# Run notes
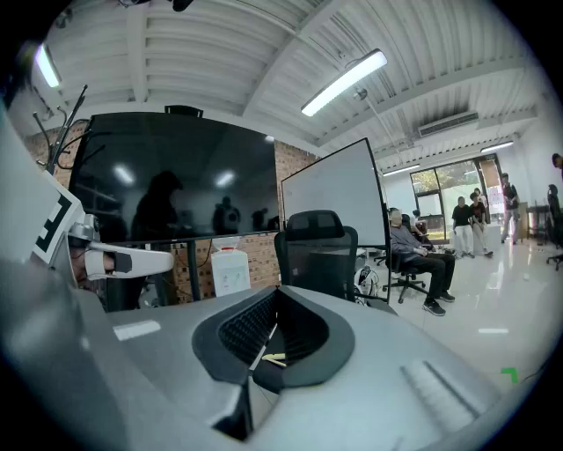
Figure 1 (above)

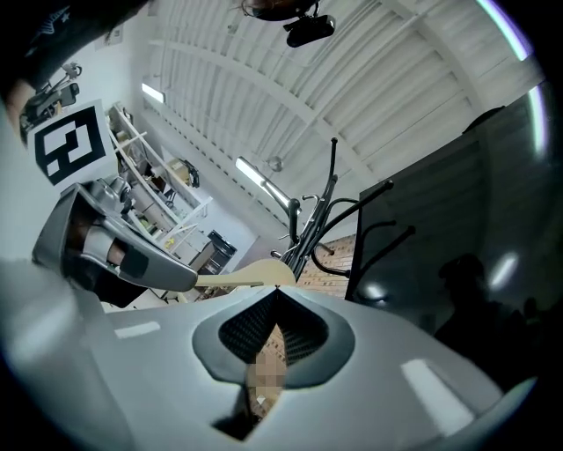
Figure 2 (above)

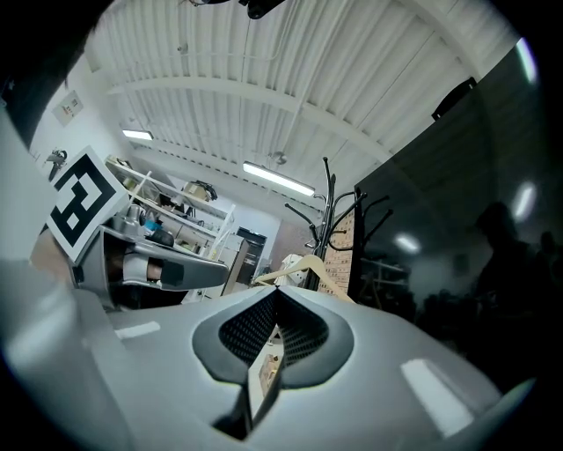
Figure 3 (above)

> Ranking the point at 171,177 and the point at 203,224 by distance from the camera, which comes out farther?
point at 171,177
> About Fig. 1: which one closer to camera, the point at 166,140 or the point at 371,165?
point at 166,140
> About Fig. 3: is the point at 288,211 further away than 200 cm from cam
yep
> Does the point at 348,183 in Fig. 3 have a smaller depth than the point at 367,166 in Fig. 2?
nope
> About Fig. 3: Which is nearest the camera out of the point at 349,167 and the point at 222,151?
point at 349,167
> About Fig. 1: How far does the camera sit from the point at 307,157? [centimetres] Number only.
218.0
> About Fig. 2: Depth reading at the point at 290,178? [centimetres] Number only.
194.1
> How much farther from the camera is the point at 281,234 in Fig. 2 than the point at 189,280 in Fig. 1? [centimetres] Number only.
163.4
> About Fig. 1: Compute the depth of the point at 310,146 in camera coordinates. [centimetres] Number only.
229.9
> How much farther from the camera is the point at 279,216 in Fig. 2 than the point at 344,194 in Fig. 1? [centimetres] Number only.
165.0
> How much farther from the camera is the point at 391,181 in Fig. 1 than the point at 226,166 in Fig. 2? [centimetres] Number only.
76.1
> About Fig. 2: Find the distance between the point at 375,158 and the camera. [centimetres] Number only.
116.7
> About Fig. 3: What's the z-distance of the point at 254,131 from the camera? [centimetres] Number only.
166.5
